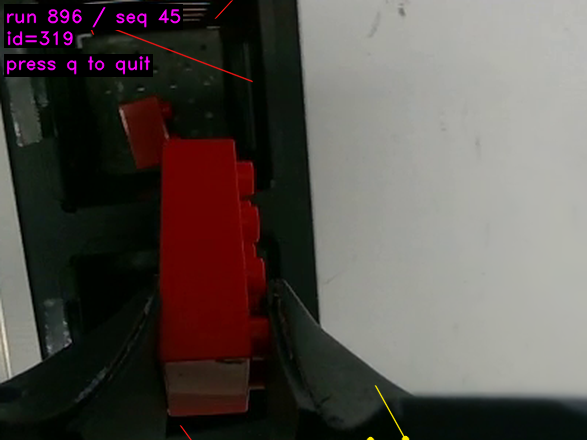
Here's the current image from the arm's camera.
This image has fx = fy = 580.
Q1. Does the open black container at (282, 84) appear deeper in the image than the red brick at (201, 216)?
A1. Yes.

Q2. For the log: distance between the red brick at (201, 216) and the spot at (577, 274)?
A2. 34.8 cm.

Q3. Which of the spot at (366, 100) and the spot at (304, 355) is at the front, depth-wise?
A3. The spot at (304, 355).

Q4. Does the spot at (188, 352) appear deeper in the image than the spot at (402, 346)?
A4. No.

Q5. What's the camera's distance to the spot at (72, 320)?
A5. 20.2 cm.

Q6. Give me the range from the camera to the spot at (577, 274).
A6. 40.9 cm.

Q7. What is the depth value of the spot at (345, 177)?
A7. 35.6 cm.

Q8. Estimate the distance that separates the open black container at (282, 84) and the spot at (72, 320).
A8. 11.5 cm.

